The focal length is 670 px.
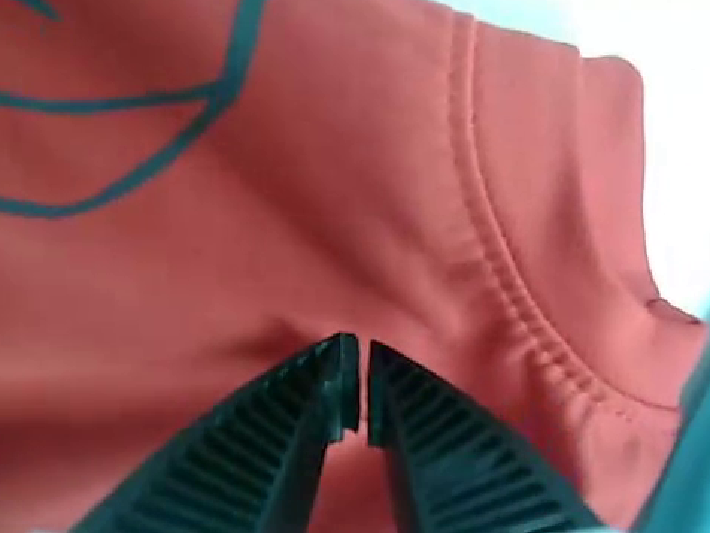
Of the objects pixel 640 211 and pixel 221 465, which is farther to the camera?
pixel 640 211

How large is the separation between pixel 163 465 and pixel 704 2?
12.8cm

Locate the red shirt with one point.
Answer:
(203, 233)

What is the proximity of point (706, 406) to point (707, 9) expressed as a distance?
0.080 m

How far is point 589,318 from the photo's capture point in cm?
13.1

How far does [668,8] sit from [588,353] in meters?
0.069

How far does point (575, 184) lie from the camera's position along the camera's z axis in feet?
0.418

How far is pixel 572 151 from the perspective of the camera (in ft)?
0.415

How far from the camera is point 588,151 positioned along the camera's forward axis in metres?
0.127

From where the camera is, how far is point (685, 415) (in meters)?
0.140

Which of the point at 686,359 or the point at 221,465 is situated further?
the point at 686,359

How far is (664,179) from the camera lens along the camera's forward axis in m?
0.134

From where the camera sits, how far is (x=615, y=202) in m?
0.131

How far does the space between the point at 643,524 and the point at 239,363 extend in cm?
9.1

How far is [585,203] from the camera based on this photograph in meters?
0.128

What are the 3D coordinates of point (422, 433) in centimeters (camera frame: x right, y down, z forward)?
(1.0, 2.5, 10.0)

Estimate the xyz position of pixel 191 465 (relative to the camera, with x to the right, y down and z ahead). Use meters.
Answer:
(-0.022, 0.027, 0.094)
